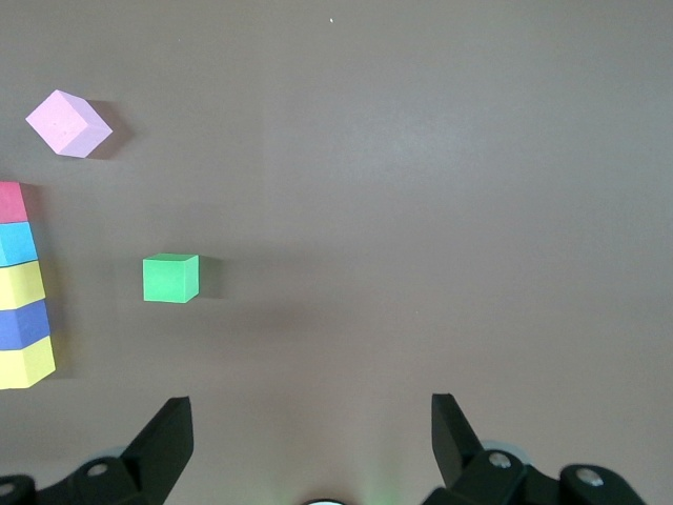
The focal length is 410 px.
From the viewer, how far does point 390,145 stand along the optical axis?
60.7 centimetres

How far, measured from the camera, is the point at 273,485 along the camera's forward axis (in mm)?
696

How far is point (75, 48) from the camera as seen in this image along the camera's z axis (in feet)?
1.903

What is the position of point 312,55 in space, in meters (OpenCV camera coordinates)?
(-0.038, -0.287, 0.585)

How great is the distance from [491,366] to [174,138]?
2.012 ft

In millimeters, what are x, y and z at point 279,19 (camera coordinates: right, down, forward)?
(-85, -335, 577)

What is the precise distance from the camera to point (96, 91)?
590 mm

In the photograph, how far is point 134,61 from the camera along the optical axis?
0.584 meters

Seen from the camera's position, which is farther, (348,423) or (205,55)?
(348,423)

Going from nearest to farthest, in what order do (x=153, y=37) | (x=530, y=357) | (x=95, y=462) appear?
(x=95, y=462), (x=153, y=37), (x=530, y=357)

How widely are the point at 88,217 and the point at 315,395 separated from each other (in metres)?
0.453

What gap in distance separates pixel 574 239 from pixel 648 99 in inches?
8.99

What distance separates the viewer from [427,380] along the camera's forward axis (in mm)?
667

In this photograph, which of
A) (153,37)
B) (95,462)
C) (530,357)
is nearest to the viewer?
(95,462)

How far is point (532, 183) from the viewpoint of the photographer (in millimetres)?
617

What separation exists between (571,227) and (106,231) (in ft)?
2.360

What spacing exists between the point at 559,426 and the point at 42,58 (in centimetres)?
99.1

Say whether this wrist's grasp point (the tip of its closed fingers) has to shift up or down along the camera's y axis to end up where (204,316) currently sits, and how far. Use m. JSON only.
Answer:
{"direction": "down", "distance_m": 0.039}

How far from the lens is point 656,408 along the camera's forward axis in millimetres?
677

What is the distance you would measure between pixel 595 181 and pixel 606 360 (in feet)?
0.963

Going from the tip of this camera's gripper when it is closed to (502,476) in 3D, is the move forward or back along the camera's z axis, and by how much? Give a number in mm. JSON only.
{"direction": "back", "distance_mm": 66}

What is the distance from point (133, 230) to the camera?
0.623 metres

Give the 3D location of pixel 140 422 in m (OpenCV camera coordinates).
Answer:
(-0.331, 0.281, 0.673)

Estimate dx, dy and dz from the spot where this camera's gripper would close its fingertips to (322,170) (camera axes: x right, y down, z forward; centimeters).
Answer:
(-1.4, -18.5, 44.7)

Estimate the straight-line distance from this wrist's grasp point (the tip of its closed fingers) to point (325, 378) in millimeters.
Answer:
521

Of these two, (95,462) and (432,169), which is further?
(432,169)

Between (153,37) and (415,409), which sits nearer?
(153,37)
